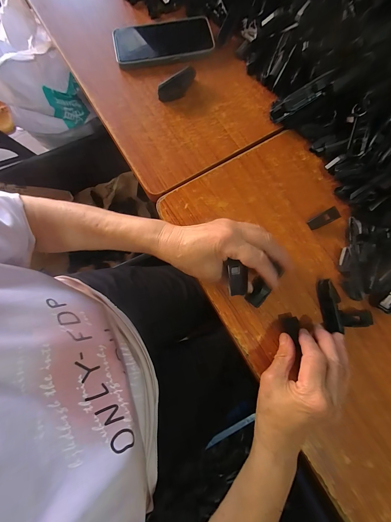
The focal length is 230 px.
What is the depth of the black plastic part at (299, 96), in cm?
34.2
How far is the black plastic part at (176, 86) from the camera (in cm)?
37.5
